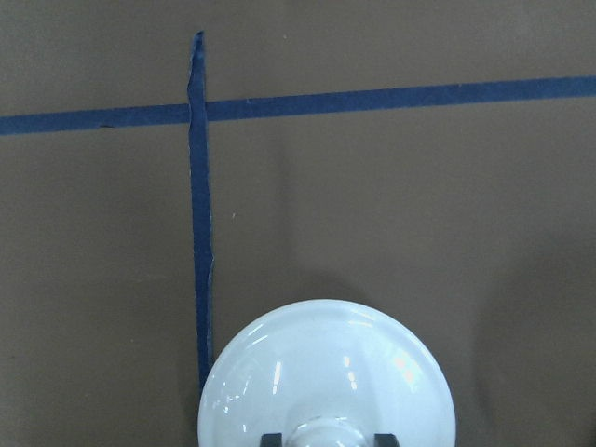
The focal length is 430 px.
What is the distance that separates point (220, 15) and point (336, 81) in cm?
6.7

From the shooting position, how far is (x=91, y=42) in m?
0.219

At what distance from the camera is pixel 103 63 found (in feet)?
0.716

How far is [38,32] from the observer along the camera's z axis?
22.1 cm

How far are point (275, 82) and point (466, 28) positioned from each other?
96mm

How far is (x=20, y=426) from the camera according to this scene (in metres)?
0.218

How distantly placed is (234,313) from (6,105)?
158 millimetres

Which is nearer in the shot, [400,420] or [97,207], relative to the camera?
[400,420]

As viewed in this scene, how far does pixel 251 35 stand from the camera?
0.214m

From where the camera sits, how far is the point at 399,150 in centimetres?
20.9

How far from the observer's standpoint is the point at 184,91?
0.215m

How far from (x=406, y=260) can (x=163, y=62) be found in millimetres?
155

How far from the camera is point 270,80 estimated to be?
21.3cm

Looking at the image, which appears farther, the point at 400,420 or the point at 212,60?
the point at 212,60

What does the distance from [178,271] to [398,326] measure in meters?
0.109

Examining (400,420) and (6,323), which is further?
(6,323)

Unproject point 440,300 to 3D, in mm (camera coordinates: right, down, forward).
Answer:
(68, 36, 207)

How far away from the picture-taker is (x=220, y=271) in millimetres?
214

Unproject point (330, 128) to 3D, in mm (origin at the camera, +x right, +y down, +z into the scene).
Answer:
(16, -47, 211)

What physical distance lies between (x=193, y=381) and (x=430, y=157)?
15.9cm

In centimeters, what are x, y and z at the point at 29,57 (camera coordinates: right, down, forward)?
(-13.8, -8.6, 22.1)
